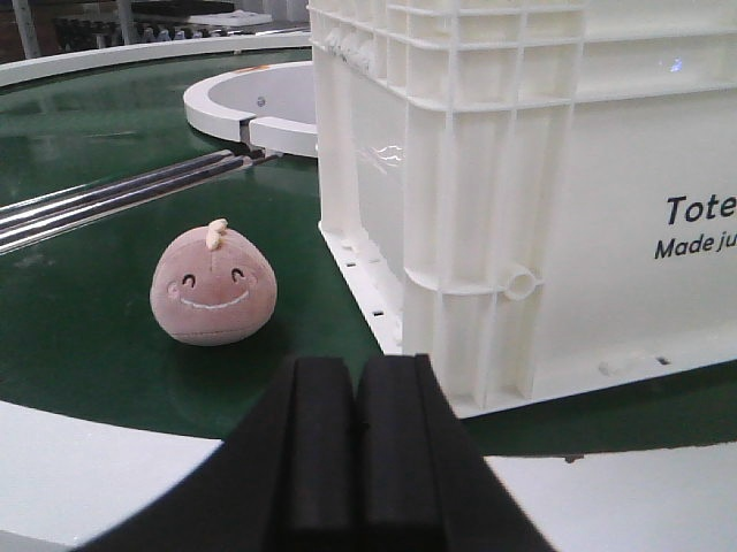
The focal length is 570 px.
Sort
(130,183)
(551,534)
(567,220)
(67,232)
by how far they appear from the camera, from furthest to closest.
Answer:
(130,183) > (67,232) > (567,220) > (551,534)

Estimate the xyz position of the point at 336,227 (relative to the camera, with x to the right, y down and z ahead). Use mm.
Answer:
(-15, -23, 521)

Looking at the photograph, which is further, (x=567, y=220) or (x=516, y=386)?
(x=516, y=386)

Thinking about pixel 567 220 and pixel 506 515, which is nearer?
pixel 506 515

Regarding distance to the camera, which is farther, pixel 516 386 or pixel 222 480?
pixel 516 386

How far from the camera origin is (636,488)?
0.801 ft

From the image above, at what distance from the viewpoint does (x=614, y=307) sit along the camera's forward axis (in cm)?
32.4

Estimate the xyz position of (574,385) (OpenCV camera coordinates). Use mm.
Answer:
(129, 78, 334)

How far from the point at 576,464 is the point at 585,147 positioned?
14.6 cm

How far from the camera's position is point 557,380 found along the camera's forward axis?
333mm

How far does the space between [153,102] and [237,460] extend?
111.1 cm

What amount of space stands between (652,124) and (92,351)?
0.361 meters

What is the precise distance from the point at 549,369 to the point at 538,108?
15.5 centimetres

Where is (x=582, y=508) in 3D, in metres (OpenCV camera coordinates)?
(0.094, 0.106, 0.236)

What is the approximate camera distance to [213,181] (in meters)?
0.695

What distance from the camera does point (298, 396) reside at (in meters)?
0.096

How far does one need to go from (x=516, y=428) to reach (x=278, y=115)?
1.011m

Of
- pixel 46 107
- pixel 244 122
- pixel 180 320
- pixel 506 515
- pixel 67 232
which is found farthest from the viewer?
pixel 46 107

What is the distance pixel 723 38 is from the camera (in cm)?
26.6

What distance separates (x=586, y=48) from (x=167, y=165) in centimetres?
60.8

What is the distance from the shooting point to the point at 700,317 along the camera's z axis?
348 millimetres

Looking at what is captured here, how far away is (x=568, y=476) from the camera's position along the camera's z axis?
0.250 metres

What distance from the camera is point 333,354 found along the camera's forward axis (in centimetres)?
37.7
